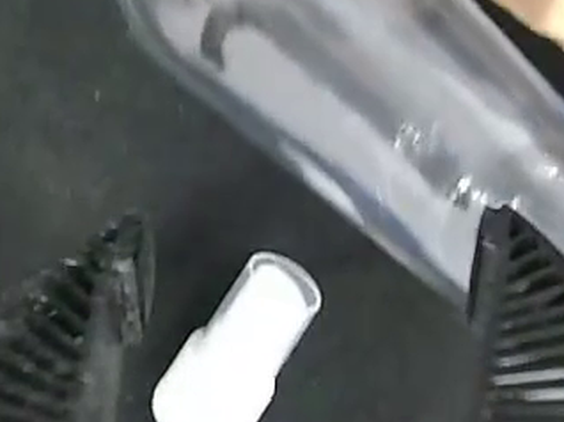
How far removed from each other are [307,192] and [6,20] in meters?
0.073

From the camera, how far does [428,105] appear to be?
0.549 ft

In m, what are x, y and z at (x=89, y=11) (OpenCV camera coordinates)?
(-0.036, -0.037, 0.146)

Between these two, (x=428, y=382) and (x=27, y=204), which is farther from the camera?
(x=428, y=382)

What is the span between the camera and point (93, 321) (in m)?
0.109

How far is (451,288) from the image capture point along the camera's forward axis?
196 mm

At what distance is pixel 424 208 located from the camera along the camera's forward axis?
0.180m

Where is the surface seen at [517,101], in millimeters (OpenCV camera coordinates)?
(50, -23, 172)

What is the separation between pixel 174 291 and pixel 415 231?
0.056m

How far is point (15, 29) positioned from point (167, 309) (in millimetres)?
74

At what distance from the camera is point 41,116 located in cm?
15.5

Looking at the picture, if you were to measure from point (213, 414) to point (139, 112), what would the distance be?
7.0cm

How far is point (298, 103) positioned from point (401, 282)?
58mm

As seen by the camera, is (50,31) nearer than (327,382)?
Yes

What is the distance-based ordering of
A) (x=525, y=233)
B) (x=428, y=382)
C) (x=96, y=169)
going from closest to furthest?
1. (x=525, y=233)
2. (x=96, y=169)
3. (x=428, y=382)

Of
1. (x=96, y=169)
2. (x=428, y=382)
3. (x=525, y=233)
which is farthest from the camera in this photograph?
(x=428, y=382)

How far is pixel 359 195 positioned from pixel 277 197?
0.059ft

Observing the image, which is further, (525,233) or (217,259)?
(217,259)

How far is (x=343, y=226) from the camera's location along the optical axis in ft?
0.605

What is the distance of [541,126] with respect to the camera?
176mm

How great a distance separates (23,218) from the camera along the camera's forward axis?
0.167 m

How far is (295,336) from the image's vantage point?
7.32 inches

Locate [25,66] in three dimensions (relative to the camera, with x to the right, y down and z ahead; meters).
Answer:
(-0.049, -0.027, 0.149)
